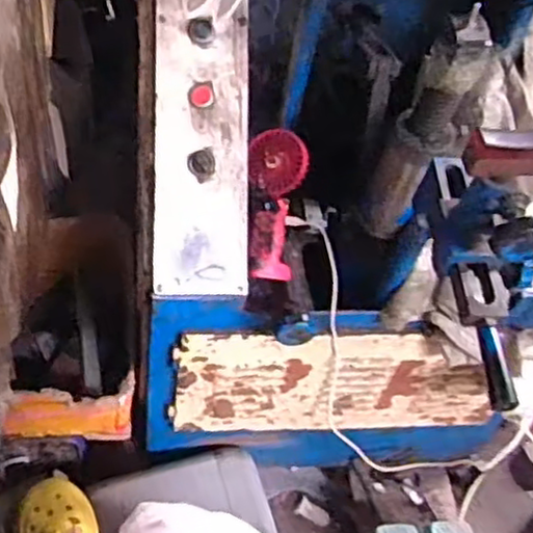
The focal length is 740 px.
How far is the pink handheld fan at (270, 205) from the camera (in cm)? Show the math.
Edges: (278, 128), (278, 283)
True size ≈ 21.3 cm
Size in pixels = 283 − 128 = 155 px
Depth = focal length × true size ÷ size in pixels = 740 × 21.3 ÷ 155 = 101.7 cm
